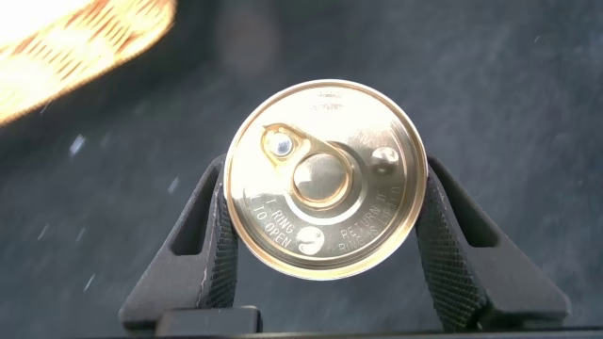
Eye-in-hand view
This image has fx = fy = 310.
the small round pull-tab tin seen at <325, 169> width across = 6.7 cm
